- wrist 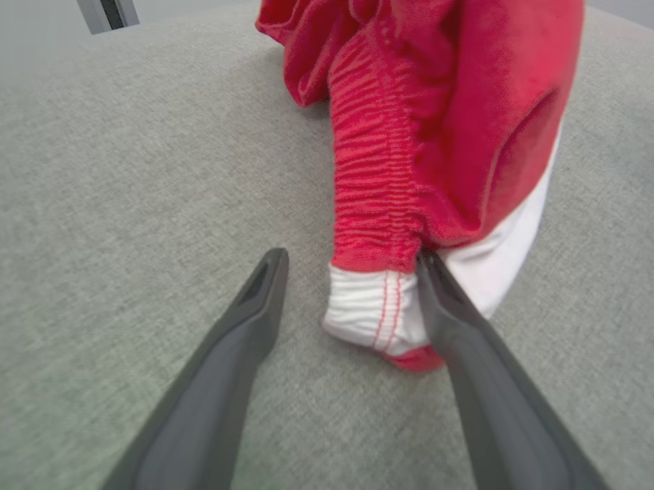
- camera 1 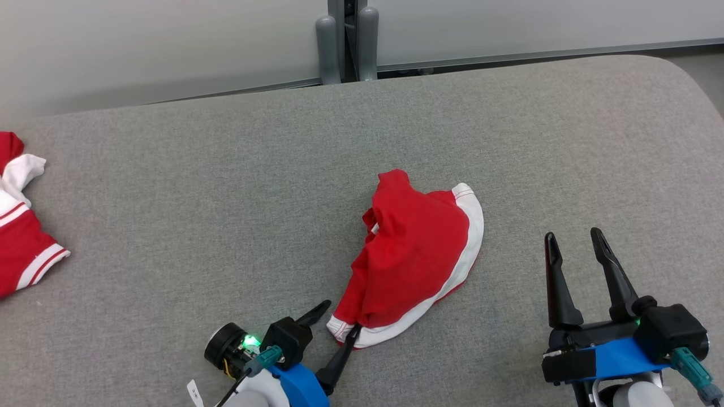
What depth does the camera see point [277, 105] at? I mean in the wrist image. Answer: 0.167 m
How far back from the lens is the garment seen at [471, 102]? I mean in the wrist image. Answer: 0.075 m
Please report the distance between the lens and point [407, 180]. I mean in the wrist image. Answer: 0.087 m
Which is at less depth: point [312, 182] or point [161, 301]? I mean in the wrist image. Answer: point [161, 301]
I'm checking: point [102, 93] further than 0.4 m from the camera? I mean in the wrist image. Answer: no
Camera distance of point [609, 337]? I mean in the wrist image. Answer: 0.103 m
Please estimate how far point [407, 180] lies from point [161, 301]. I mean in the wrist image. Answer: 0.080 m
